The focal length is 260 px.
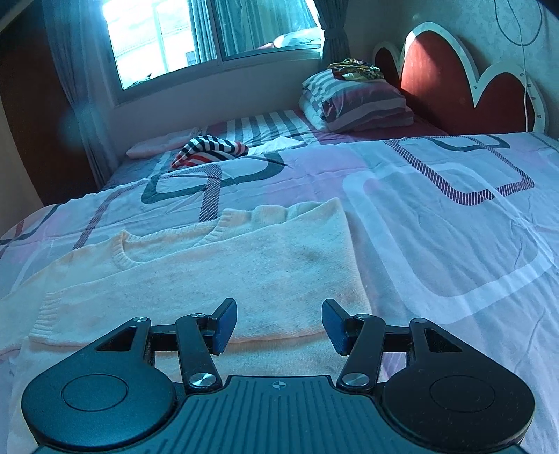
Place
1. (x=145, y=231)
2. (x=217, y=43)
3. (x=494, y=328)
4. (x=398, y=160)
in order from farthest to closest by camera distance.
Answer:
(x=217, y=43)
(x=398, y=160)
(x=145, y=231)
(x=494, y=328)

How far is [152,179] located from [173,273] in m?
0.286

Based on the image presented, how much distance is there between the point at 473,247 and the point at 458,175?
0.577 ft

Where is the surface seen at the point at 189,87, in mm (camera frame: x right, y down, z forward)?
(-649, -1101, 1556)

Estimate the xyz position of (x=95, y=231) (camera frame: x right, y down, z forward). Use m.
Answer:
(-0.303, -0.016, 0.353)

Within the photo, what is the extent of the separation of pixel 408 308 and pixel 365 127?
4.070ft

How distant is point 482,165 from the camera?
35.2 centimetres

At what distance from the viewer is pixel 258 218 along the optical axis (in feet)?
1.003

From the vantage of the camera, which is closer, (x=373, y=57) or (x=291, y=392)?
(x=291, y=392)

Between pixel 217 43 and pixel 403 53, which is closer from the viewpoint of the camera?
pixel 403 53

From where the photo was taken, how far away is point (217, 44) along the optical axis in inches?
56.31

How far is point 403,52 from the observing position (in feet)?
3.801

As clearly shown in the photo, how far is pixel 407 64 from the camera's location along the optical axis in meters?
1.168

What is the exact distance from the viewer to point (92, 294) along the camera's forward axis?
239 millimetres

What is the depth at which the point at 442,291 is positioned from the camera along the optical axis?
0.638 feet

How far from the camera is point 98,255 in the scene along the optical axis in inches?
11.58

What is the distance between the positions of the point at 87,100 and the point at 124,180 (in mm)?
877

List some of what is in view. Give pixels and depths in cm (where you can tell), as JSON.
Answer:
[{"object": "striped garment", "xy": [210, 150], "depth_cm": 85.8}, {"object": "headboard", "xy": [436, 70], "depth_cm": 96.2}, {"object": "window", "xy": [210, 35]}]
